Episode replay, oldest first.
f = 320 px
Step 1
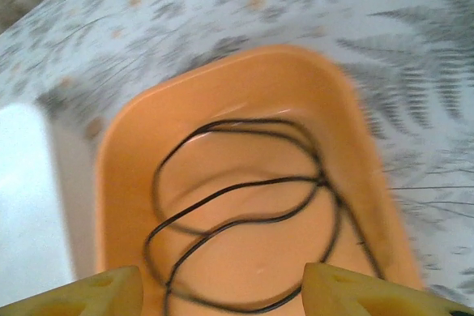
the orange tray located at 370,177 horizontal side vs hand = right
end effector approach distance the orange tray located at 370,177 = 0.058 m
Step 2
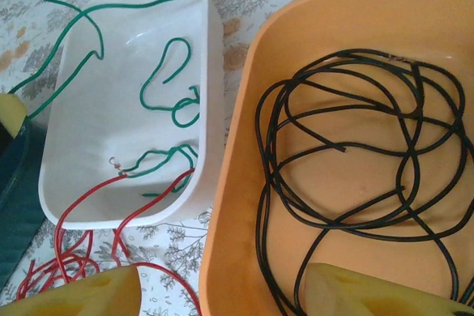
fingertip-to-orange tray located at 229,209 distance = 0.114 m
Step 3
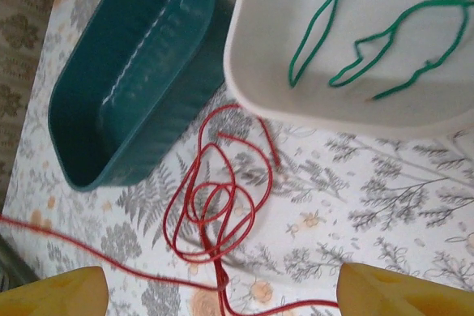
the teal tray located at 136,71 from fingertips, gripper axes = 0.098 m left / 0.007 m up / 0.324 m forward
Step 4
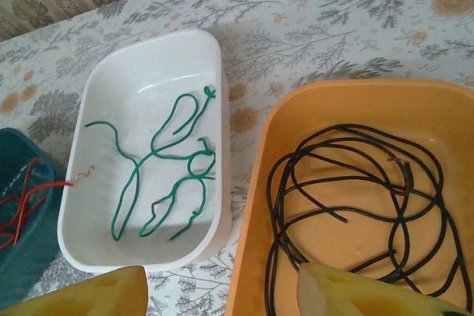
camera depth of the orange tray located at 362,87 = 0.245 m
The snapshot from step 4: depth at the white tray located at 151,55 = 0.364 m
